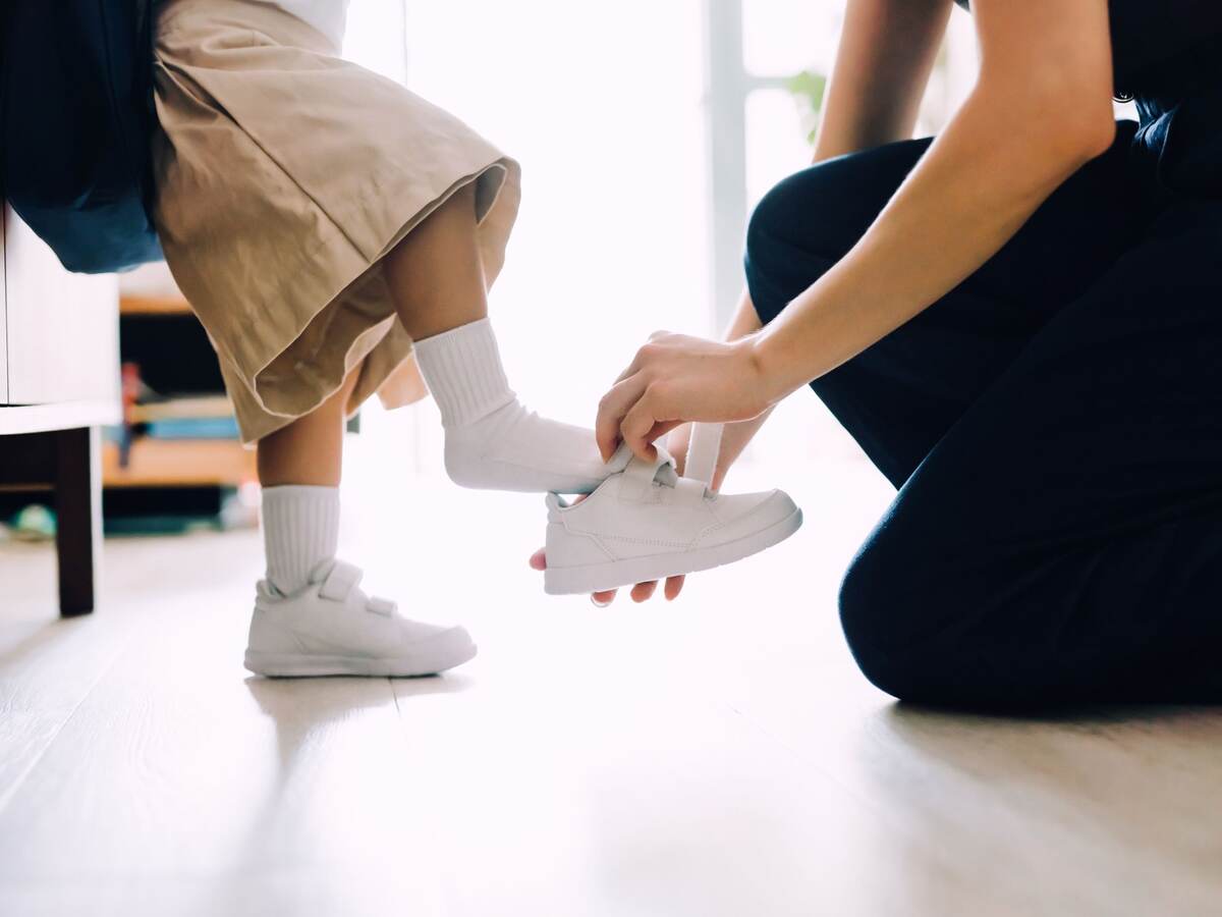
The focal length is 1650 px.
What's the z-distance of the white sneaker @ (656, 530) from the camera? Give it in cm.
118.4
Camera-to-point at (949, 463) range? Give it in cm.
118.0
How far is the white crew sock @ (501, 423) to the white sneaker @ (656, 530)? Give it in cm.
13.6
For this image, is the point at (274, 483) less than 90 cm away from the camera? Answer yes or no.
No.
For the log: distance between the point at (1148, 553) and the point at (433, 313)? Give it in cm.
53.2
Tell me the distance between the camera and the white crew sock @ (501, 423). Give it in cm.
119.6
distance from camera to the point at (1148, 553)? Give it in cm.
114.9
